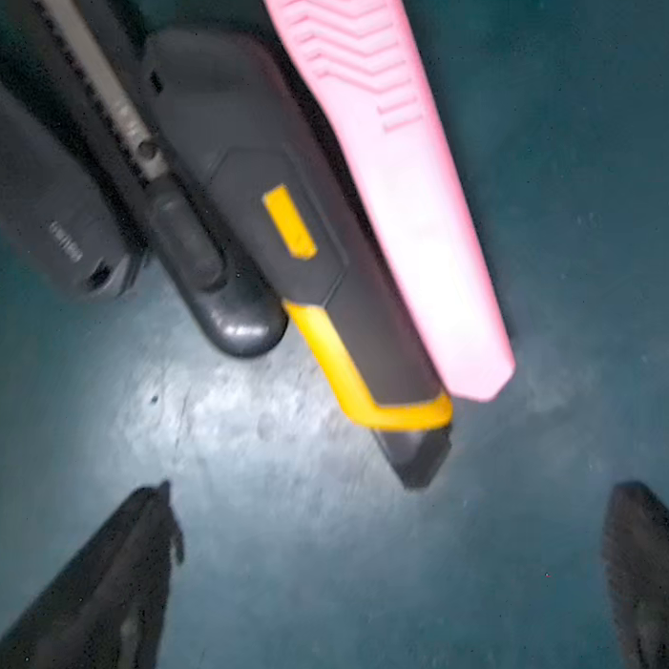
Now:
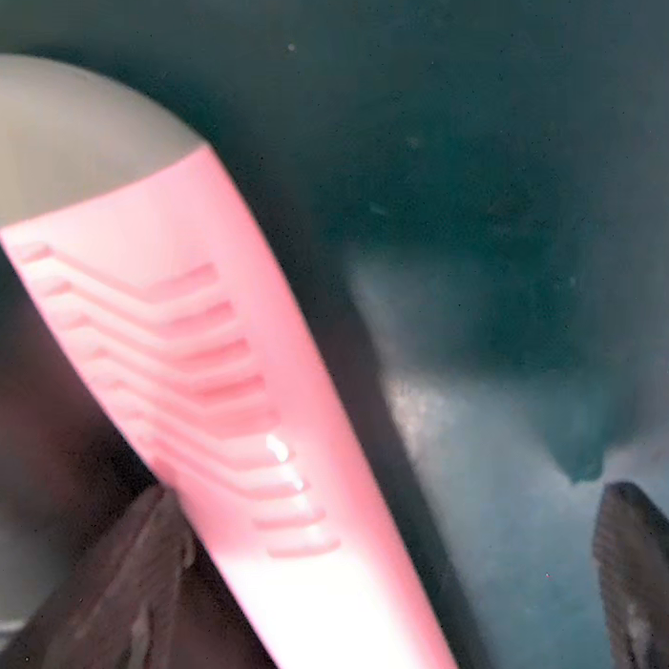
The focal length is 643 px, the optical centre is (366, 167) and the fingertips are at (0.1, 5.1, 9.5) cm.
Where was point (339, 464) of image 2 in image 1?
[419, 80]
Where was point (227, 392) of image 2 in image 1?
[373, 33]
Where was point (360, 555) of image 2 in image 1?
[427, 128]
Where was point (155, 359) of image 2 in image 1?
[338, 15]
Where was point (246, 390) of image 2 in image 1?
[383, 31]
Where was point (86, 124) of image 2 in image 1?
out of view
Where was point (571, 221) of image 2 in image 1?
out of view
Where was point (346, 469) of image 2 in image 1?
[422, 84]
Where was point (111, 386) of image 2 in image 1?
[306, 39]
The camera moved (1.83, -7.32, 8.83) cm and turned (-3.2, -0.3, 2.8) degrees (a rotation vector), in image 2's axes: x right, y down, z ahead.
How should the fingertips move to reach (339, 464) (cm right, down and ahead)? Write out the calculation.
In image 1: (419, 80)
Lens distortion: small
With the camera's turn undone = (419, 80) rotated by (3.2, 0.3, -2.8) degrees = (418, 40)
Disparity in y = 40 - 464 = -424 px
Pixels from centre = 40 - 167 = -127 px
Depth = (focal length * move down - pixels from centre * move ahead) / disparity = (643 * (-7.32) - (-127) * 8.83) / (-424) = (-4706.76 - (-1121.41)) / (-424) = -3585.35 / (-424) = 8.5 cm
Right of the camera ~ -0.3 cm
Down from the camera ~ 3.7 cm
From the fingertips = (right, down, depth) - fingertips = (-0.3, 3.7, 8.5) - (0.1, 5.1, 9.5) = (-0.4, -1.4, -1.0) cm
Would closing now pinch that exact spot? maybe
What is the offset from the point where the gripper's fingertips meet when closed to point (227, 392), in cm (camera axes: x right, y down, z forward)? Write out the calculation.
In image 1: (373, 33)
Lens distortion: small, but non-square pixels can throw off triangulation
Depth by eye ~ 8.4 cm
Right of the camera ~ -1.8 cm
Down from the camera ~ 2.7 cm
From the fingertips = (right, down, depth) - fingertips = (-1.8, 2.7, 8.4) - (0.1, 5.1, 9.5) = (-1.9, -2.4, -1.1) cm
Would closing now pinch that exact spot? no
